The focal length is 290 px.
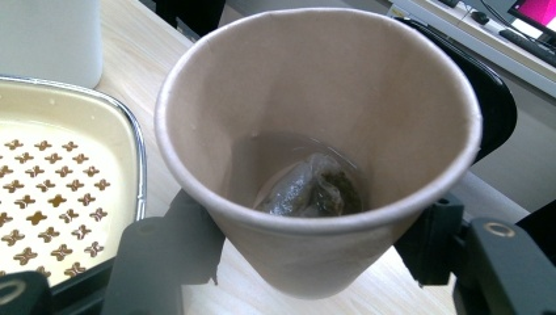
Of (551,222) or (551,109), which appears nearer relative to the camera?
(551,222)

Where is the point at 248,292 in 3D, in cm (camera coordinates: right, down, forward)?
(-2.4, 11.4, 24.1)

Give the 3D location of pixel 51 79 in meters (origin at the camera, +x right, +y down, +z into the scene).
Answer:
(-0.227, -0.079, 0.284)

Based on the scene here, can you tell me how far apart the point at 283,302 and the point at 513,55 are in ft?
4.424

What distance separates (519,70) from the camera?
108.9cm

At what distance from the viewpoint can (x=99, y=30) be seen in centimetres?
30.6

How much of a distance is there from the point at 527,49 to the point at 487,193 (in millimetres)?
729

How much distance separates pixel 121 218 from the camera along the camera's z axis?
0.139 meters

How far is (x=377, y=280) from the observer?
0.950ft

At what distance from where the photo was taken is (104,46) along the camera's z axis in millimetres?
397

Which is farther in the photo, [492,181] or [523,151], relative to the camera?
[492,181]

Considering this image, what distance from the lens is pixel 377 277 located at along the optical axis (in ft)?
0.958

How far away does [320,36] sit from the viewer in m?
0.088

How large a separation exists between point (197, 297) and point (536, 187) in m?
1.734

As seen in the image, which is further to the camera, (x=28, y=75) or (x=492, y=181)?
(x=492, y=181)

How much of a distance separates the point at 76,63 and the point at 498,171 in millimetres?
1733

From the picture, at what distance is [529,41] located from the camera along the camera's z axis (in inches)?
46.51

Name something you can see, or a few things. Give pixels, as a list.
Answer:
- paper cup [315,163]
- wet tea bag [308,190]
